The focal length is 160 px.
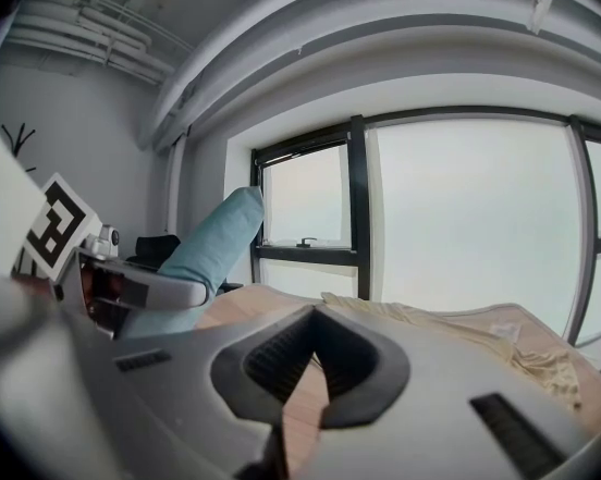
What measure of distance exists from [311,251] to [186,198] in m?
1.413

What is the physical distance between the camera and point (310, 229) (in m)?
1.188

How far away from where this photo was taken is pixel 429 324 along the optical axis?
440 mm

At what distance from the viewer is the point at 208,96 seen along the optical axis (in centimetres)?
78.5

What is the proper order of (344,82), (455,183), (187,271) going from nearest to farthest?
(187,271) → (344,82) → (455,183)

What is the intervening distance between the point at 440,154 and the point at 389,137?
13.08 inches

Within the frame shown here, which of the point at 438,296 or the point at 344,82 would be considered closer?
the point at 344,82

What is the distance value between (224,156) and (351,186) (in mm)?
976

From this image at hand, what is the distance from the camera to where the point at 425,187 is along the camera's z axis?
771 millimetres

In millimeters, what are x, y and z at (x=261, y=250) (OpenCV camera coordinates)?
(-325, 94, 1376)

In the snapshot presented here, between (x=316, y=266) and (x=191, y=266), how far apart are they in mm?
1052

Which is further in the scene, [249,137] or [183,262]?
[249,137]

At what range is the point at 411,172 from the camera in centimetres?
80.2

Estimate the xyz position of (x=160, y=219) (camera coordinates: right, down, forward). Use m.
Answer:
(-1.517, -0.188, 1.491)

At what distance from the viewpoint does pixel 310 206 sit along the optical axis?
1169 mm

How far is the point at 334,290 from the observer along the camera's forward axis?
111.2cm

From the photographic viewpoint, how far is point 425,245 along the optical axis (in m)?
0.806

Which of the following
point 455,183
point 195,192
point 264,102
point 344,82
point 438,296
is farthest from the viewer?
point 195,192

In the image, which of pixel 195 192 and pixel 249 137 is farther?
pixel 195 192

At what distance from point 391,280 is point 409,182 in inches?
23.84

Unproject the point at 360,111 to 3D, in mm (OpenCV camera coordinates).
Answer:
(363, -779, 789)

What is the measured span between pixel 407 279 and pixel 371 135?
938 millimetres

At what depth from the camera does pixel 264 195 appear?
1.351 metres
